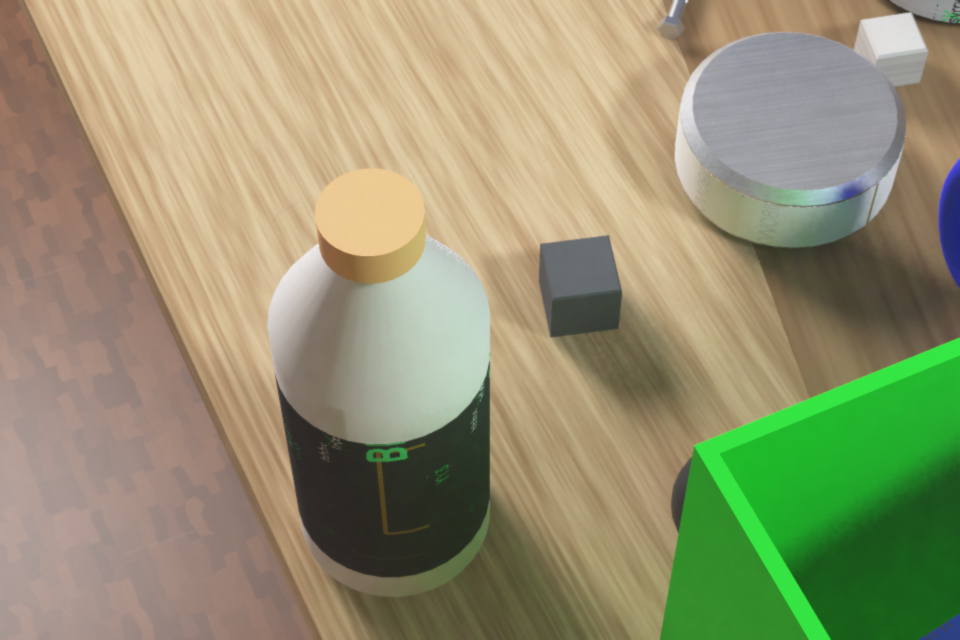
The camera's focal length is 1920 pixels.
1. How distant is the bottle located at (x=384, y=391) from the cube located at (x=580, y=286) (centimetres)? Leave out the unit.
16.0
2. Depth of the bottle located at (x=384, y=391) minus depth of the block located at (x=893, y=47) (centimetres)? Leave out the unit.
-21.1
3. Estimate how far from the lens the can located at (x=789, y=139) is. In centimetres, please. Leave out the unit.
71.6
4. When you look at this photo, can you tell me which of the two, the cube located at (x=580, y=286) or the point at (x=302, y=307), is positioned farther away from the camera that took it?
cube located at (x=580, y=286)
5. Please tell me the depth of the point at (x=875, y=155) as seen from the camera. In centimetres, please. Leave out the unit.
71.2
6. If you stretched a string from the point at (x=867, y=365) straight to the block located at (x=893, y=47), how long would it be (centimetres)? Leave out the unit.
13.8
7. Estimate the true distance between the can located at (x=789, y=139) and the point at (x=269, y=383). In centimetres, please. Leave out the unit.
21.3
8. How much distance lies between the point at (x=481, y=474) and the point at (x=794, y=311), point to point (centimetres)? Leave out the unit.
15.9
